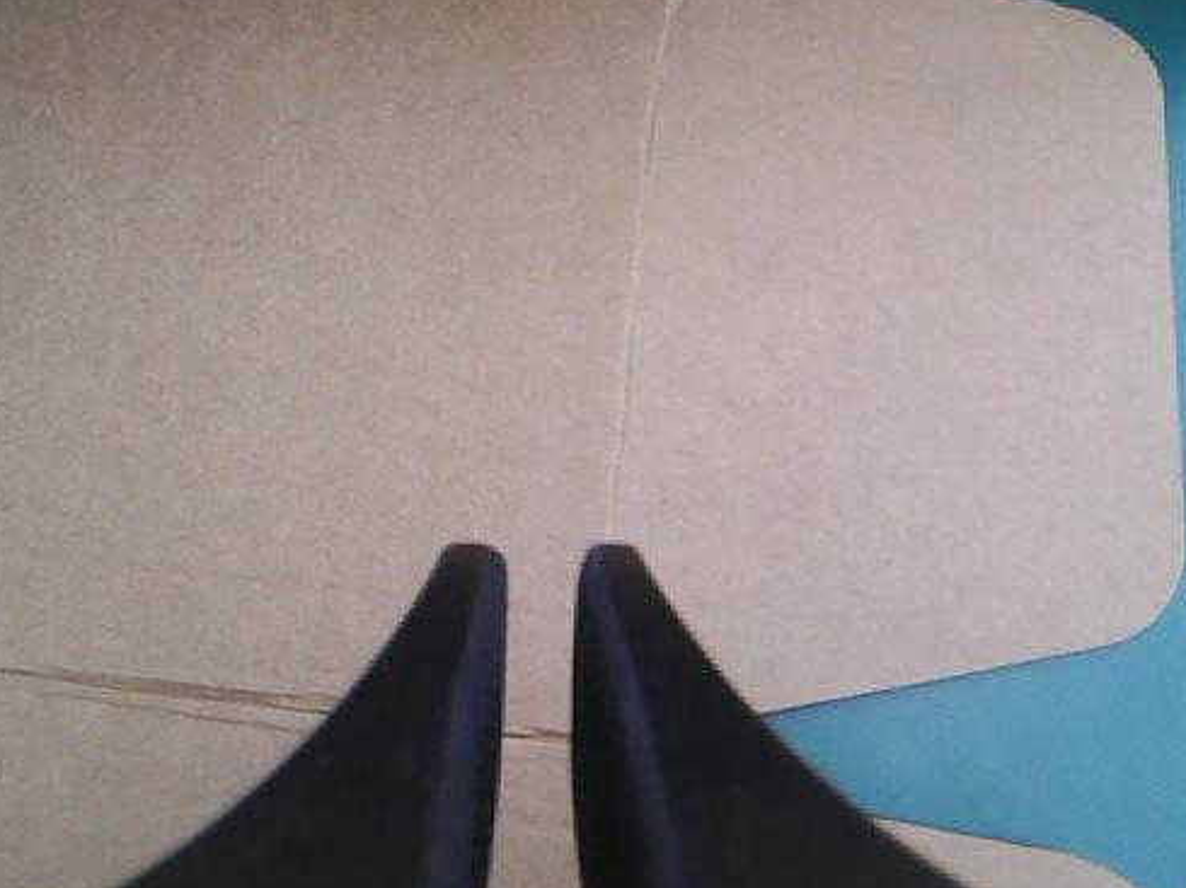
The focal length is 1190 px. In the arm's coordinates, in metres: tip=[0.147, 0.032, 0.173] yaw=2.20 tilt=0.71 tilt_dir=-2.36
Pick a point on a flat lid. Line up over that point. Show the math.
Flat lid: pixel (192, 204)
Going straight down, the gripper lands at: (593, 678)
Offset right in the image ≈ -0.083 m
Offset up in the image ≈ 0.094 m
Image right, in the arm's axes = (cos(yaw), sin(yaw)) = (cos(2.20), sin(2.20)) = (-0.589, 0.808)
Image up, in the arm's axes = (-sin(yaw), cos(yaw)) = (-0.808, -0.589)
Move = offset right × image right + offset up × image up = -0.083 × (-0.589, 0.808) + 0.094 × (-0.808, -0.589) = (-0.027, -0.122) m
New position = tip + move = (0.147, 0.032) + (-0.027, -0.122) = (0.120, -0.090) m
Length of the move = √((-0.027)² + (-0.122)²) = 0.125 m
Already lined up (within 0.02 m)? 0.125 ≥ 0.02, so no
